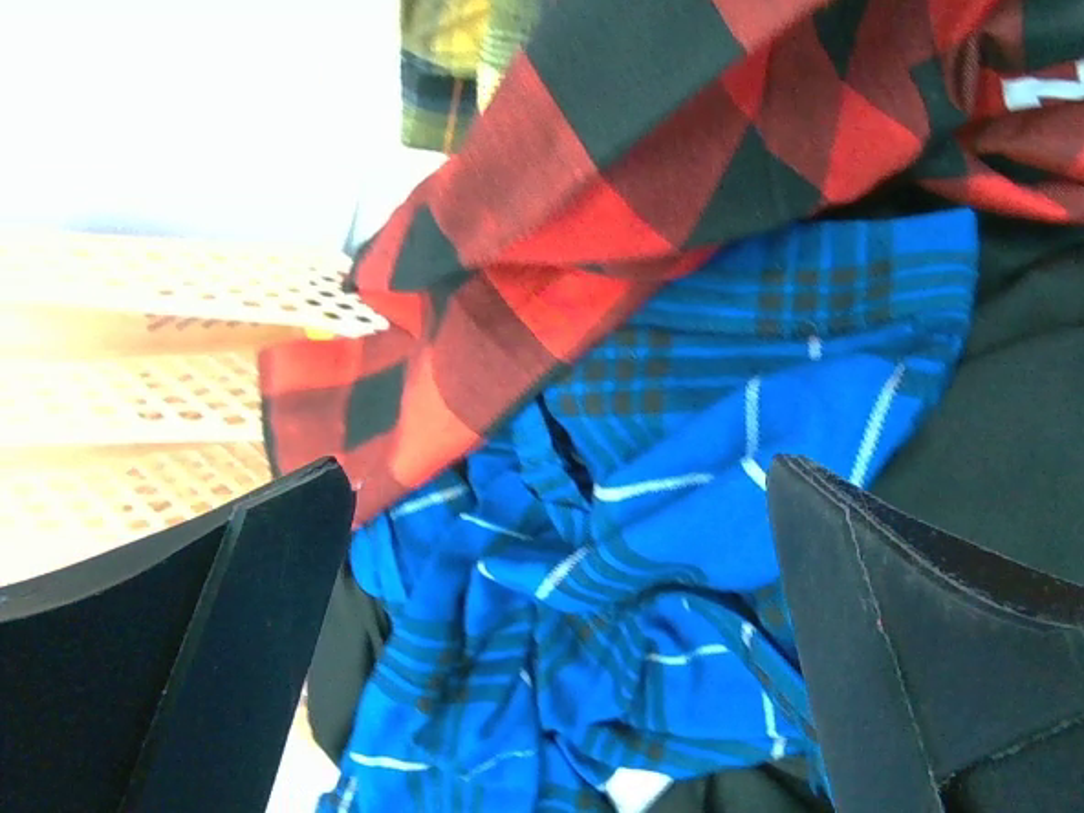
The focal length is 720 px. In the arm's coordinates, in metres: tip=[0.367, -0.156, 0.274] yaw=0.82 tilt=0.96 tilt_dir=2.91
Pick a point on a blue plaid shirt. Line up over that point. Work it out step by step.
Blue plaid shirt: pixel (733, 486)
Where the gripper would land: (685, 436)
Gap right in the image ≈ 0.014 m
Gap up in the image ≈ -0.013 m
Image right, in the arm's axes = (cos(yaw), sin(yaw)) = (cos(0.82), sin(0.82)) = (0.682, 0.731)
Image up, in the arm's axes = (-sin(yaw), cos(yaw)) = (-0.731, 0.682)
Move = gap right × image right + gap up × image up = 0.014 × (0.682, 0.731) + (-0.013) × (-0.731, 0.682) = (0.019, 0.001) m
New position = tip + move = (0.367, -0.156) + (0.019, 0.001) = (0.386, -0.155) m
Distance to move = √(0.019² + 0.001²) = 0.019 m
Lined up to begin with (within 0.02 m)? 0.019 < 0.02, so yes
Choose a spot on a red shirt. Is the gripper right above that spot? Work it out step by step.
Red shirt: pixel (605, 154)
Where the gripper would land: (685, 436)
Gap right in the image ≈ -0.002 m
Gap up in the image ≈ 0.068 m
Image right, in the arm's axes = (cos(yaw), sin(yaw)) = (cos(0.82), sin(0.82)) = (0.682, 0.731)
Image up, in the arm's axes = (-sin(yaw), cos(yaw)) = (-0.731, 0.682)
Move = gap right × image right + gap up × image up = -0.002 × (0.682, 0.731) + 0.068 × (-0.731, 0.682) = (-0.051, 0.045) m
New position = tip + move = (0.367, -0.156) + (-0.051, 0.045) = (0.316, -0.111) m
Distance to move = √((-0.051)² + 0.045²) = 0.068 m
Lined up (within 0.02 m)? 0.068 ≥ 0.02, so no
